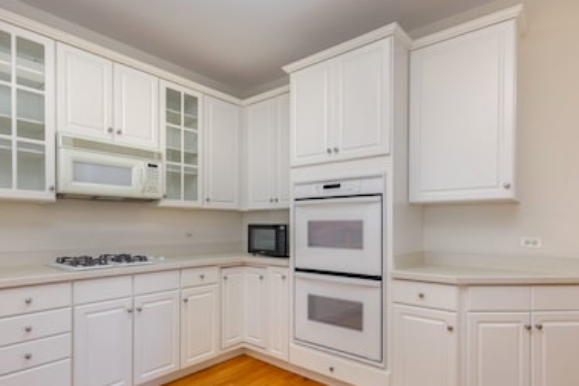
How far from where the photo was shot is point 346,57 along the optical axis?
8.85 ft

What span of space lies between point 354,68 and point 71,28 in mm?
2080

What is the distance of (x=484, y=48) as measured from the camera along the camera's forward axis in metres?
2.44

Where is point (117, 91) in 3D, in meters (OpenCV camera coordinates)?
(-1.25, -0.71, 2.64)

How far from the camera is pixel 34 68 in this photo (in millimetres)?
2283

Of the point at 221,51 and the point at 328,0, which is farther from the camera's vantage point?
the point at 221,51

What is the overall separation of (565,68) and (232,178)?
2.55 metres

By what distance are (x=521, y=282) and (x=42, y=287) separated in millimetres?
2693

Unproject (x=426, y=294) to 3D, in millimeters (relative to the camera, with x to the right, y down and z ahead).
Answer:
(808, 626, 2216)

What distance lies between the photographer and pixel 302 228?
2798 millimetres

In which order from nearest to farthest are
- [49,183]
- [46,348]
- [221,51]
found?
[46,348]
[49,183]
[221,51]

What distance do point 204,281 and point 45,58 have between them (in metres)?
1.83

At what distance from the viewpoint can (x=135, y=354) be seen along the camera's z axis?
2279 mm

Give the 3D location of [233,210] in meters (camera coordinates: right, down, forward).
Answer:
(-0.60, 0.20, 3.75)

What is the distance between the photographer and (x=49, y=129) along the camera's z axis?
227 centimetres

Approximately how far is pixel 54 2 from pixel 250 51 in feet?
4.86

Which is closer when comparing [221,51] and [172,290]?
[172,290]

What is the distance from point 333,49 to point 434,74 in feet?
2.28

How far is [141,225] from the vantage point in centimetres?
306

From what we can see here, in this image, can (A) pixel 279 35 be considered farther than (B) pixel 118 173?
Yes

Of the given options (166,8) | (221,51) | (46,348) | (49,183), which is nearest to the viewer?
(46,348)

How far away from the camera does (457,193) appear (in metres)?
2.44

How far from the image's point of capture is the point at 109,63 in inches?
103
